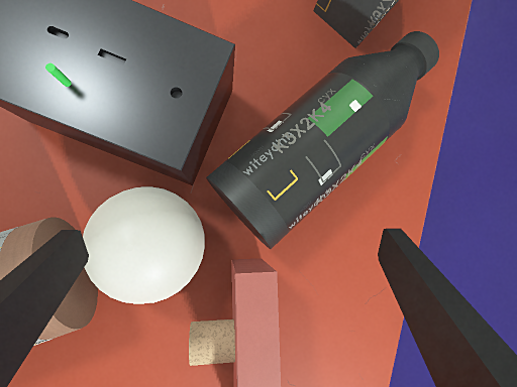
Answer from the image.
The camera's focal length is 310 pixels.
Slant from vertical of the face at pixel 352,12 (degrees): 0
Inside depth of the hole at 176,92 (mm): 5
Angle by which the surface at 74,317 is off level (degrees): 90
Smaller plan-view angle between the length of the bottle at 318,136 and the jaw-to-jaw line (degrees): 42
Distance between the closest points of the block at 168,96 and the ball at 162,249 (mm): 11
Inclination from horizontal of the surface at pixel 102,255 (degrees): 24
